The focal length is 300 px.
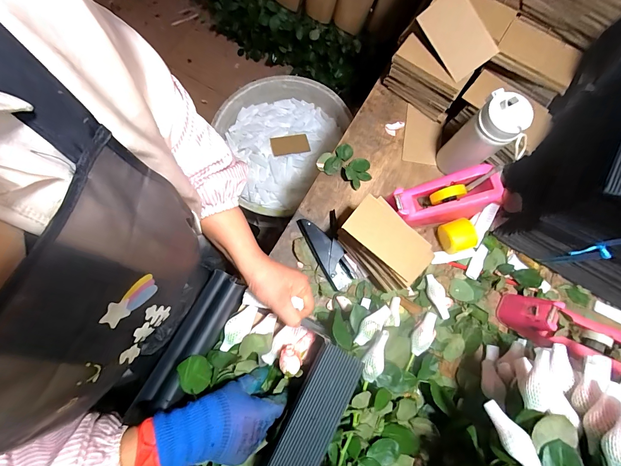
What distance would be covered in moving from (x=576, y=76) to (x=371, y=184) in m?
0.380

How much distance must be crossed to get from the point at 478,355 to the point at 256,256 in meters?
0.446

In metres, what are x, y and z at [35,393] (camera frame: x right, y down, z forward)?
(-0.191, 0.111, 0.209)

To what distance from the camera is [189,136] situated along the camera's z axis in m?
0.362

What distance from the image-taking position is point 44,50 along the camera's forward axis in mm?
169

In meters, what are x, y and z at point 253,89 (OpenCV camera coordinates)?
(-0.223, -0.561, 1.175)

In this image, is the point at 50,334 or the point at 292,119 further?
the point at 292,119

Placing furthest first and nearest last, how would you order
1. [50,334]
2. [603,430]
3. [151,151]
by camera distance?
[603,430] → [151,151] → [50,334]

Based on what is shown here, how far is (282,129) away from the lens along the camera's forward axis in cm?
118.3

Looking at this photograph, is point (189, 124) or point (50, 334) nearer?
point (50, 334)

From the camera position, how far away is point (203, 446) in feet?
1.138

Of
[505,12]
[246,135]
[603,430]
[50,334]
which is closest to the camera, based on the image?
[50,334]

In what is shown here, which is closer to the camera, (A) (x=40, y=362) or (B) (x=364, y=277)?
(A) (x=40, y=362)

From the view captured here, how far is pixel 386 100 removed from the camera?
2.161 feet

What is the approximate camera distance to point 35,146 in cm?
17.1

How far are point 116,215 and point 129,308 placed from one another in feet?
0.271

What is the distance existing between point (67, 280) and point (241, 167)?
10.33 inches

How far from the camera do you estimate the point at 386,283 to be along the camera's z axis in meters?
0.526

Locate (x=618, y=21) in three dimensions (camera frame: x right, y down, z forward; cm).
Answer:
(47.9, -32.9, 46.9)

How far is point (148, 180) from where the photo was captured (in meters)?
0.252

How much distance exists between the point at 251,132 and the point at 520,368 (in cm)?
107.8

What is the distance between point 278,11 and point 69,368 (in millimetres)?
1508

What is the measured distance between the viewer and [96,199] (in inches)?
8.09
